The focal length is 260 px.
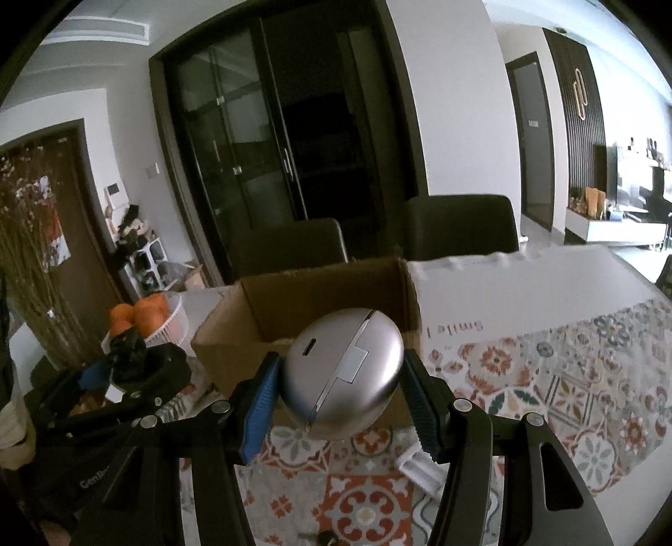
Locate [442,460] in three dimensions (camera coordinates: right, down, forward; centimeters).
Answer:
(3.1, 5.2, 6.2)

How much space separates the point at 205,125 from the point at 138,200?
783mm

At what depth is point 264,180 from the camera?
1.44 metres

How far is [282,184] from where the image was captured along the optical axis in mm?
1444

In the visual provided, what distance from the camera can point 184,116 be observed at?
120.8cm

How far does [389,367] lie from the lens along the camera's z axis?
9.8 centimetres

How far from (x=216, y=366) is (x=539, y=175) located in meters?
3.50

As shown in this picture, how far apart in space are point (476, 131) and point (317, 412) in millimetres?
1490

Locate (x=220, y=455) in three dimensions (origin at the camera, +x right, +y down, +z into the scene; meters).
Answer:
(-0.032, 0.044, 0.053)

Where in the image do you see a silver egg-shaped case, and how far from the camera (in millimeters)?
(342, 376), 94 millimeters

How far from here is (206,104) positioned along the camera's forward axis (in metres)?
1.17

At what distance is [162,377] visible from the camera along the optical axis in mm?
114

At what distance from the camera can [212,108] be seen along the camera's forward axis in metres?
1.19

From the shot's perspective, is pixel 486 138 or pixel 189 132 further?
pixel 189 132

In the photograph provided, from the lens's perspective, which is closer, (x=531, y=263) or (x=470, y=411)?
(x=470, y=411)

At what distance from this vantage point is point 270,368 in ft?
0.32

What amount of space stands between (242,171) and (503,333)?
1.59 m

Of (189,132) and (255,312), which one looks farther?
(189,132)
